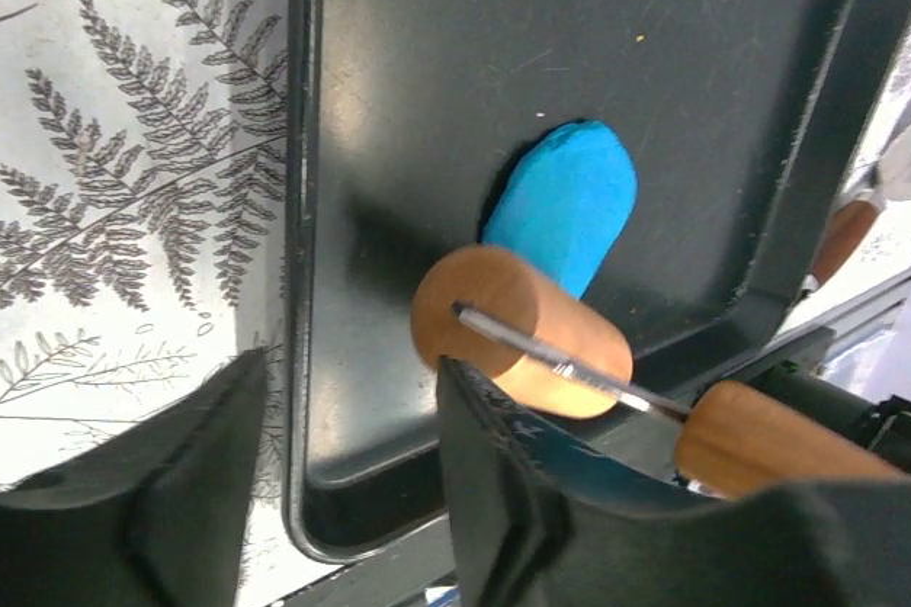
Suppose the arm on whichever side of the frame is closer handles the black tray @ (708, 41). Is that the left-side arm?
Answer:
no
To group a napkin with the black tray @ (708, 41), which side of the photo, right or left, should it be placed on?
Answer:
right
